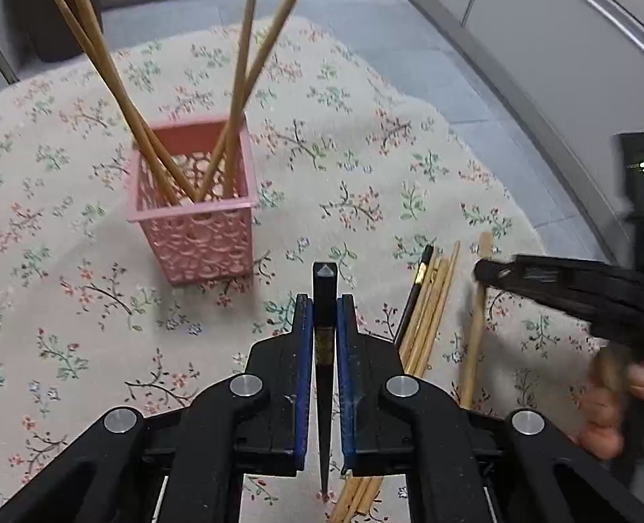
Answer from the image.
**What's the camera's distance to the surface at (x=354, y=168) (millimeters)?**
381 mm

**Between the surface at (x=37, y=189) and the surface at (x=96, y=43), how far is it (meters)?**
0.201 m

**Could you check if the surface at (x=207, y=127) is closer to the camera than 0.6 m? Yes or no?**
Yes

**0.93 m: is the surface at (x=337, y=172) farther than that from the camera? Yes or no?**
No

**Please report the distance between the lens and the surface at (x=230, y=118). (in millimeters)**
242 mm

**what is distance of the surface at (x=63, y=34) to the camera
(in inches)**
28.8 in

